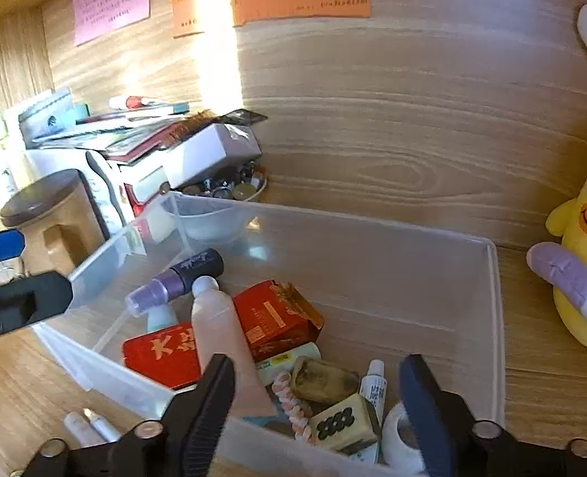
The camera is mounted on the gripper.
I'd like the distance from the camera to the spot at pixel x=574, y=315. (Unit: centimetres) 18.0 cm
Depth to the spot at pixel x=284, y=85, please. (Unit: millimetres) 316 mm
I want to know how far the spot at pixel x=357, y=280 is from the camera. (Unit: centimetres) 25.3 cm
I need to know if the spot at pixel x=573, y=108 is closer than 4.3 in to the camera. no
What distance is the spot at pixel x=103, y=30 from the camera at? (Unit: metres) 0.337 m
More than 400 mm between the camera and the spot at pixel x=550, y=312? no
